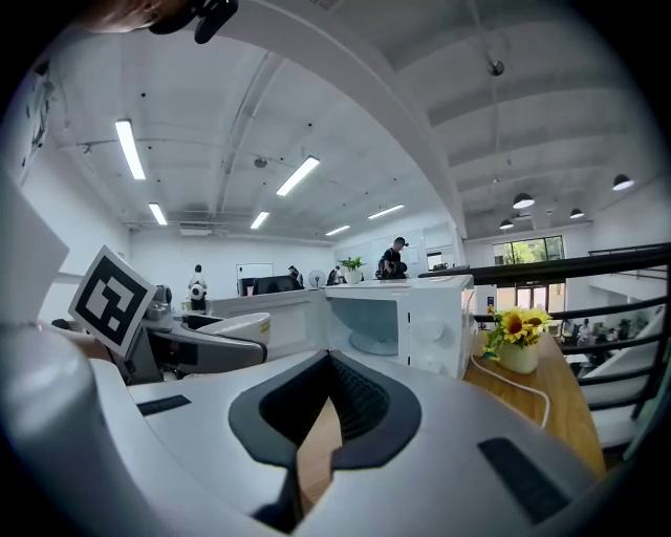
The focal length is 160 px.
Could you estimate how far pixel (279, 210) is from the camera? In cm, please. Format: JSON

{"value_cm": 458}

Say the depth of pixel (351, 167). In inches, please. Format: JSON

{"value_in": 124}

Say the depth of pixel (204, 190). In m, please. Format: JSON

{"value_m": 2.87}

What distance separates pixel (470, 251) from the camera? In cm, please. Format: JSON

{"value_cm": 428}

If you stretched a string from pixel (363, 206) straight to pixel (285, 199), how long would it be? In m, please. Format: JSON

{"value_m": 2.41}

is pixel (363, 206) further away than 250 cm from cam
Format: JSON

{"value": true}

